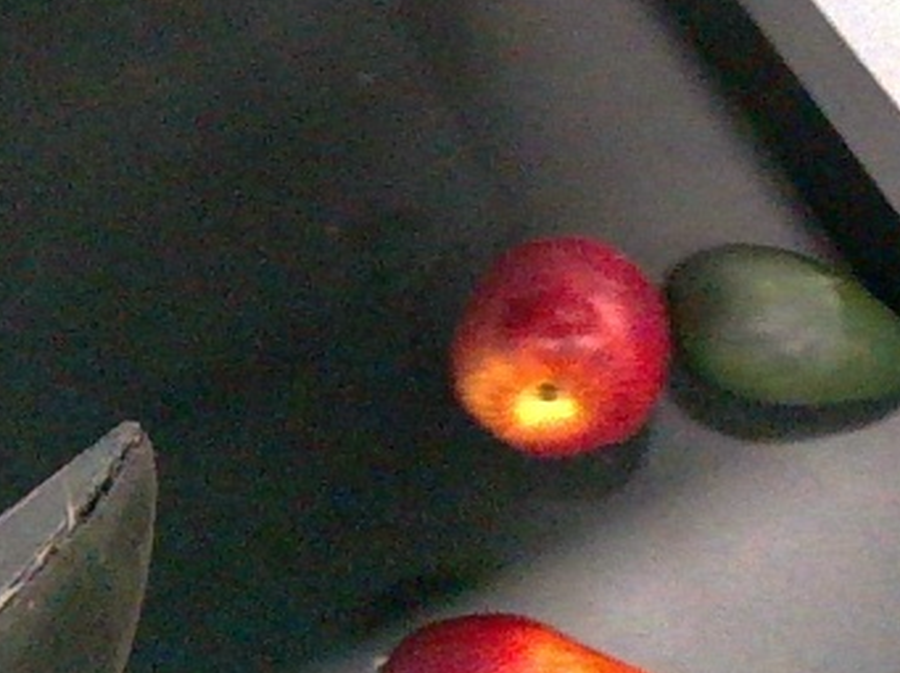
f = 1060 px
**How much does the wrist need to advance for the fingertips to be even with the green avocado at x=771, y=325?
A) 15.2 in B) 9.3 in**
B

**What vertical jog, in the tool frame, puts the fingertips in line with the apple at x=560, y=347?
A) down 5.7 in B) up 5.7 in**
A

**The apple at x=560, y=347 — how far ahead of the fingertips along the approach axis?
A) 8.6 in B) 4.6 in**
A

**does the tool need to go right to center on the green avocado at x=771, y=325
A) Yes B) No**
A

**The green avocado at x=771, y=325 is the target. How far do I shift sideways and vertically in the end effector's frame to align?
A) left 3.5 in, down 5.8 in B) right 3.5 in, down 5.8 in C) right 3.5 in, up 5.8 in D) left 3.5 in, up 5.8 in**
B

